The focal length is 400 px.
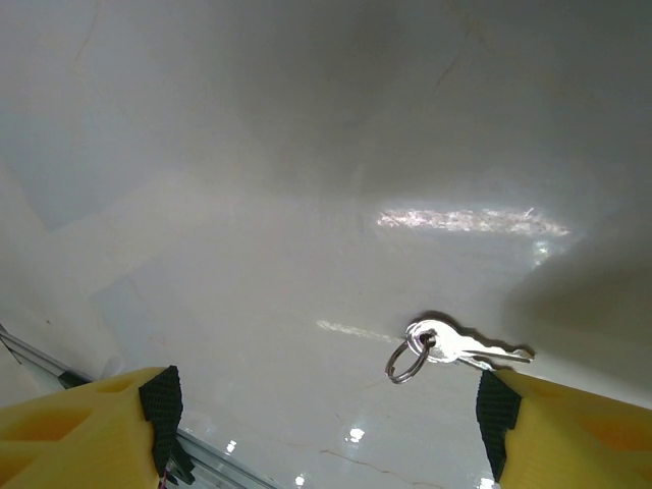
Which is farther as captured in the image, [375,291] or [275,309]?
[275,309]

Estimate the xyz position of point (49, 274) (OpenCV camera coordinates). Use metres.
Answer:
(-0.195, 0.021, 0.282)

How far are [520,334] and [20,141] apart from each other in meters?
0.228

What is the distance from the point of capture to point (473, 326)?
0.340 ft

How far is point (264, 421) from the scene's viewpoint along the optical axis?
0.693 feet

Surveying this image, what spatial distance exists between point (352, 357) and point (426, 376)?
0.087 feet

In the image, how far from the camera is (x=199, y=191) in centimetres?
13.6

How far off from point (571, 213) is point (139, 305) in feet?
0.693

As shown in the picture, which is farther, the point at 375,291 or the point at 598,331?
the point at 375,291

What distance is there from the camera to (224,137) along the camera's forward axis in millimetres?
116

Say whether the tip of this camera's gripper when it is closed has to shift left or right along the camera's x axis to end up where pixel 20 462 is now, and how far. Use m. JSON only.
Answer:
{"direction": "left", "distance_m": 0.046}

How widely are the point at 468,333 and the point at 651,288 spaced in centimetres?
4.1

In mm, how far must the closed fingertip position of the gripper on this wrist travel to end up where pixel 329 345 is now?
49

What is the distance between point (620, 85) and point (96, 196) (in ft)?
0.622

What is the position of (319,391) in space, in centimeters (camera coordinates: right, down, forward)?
(-0.2, 6.0, 16.3)

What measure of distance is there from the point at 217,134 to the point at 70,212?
5.23 inches

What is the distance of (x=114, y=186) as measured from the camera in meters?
0.166

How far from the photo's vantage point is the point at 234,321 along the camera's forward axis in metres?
0.171

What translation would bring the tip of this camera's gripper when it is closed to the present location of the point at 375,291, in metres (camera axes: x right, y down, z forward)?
(0.013, -0.020, 0.022)

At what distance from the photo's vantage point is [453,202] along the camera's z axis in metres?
0.089

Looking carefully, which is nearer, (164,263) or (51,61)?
(51,61)

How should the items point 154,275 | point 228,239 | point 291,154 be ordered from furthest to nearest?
point 154,275
point 228,239
point 291,154

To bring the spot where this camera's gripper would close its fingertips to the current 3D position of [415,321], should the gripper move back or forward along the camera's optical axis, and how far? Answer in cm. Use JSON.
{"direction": "forward", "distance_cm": 2.0}

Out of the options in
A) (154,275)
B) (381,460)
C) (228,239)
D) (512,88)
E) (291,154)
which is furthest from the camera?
(154,275)

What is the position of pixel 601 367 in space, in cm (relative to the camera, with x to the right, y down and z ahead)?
(6.3, 2.8, 9.0)

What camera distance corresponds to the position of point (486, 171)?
81mm

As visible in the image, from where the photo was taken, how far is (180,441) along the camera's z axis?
1.086 ft
